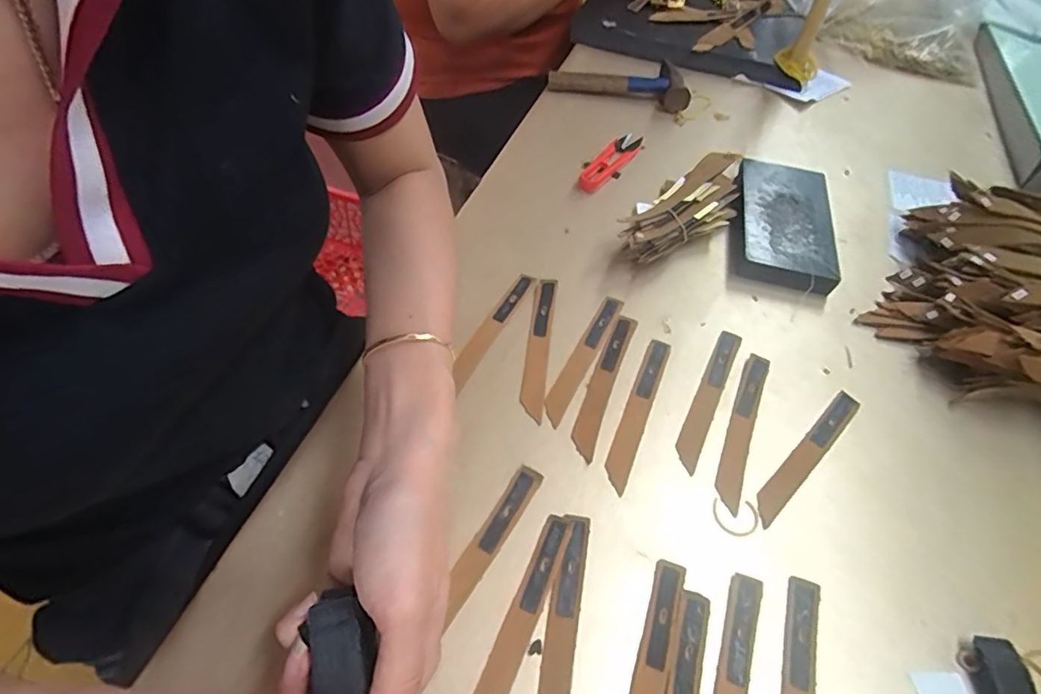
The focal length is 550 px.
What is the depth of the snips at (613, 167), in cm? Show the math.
Opposite edges: (580, 189), (641, 137)
Actual size ≈ 8.4 cm
Size in pixels = √((641 − 580)² + (189 − 137)²) = 80 px
Depth = focal length × actual size / size in pixels = 550 × 8.4 / 80 = 57.8 cm
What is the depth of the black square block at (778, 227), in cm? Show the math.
Opposite edges: (784, 165), (784, 288)
Actual size ≈ 11.5 cm
Size in pixels = 288 − 165 = 123 px
Depth = focal length × actual size / size in pixels = 550 × 11.5 / 123 = 51.4 cm
